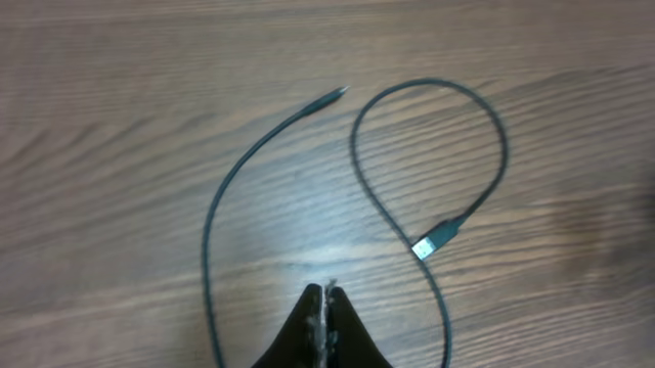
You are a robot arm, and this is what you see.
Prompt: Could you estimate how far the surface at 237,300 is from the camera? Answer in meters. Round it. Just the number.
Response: 0.23

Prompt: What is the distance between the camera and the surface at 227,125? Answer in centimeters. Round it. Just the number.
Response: 26

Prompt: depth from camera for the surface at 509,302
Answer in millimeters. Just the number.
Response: 259

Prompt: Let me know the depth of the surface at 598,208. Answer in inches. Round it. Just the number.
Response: 12

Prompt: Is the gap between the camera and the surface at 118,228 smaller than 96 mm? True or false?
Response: false

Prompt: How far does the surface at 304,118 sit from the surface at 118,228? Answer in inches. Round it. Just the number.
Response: 6

